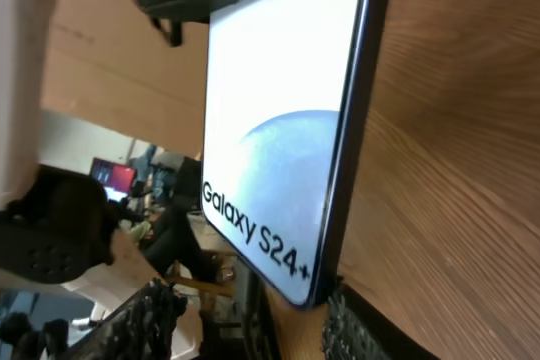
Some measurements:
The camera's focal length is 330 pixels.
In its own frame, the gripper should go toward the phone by 1 cm right and 7 cm up.
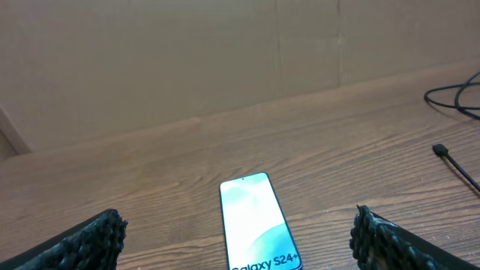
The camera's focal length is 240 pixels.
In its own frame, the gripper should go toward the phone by 2 cm right and 15 cm down.
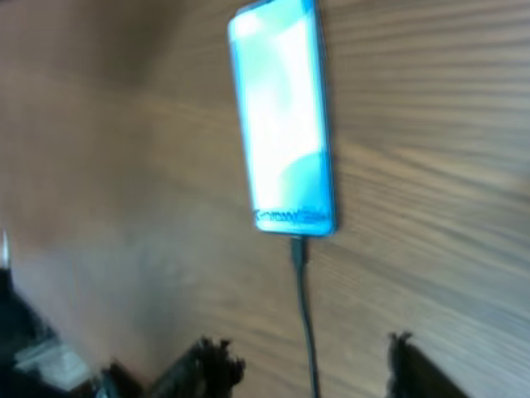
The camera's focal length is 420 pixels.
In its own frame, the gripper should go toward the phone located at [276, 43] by 3 cm left and 6 cm up.
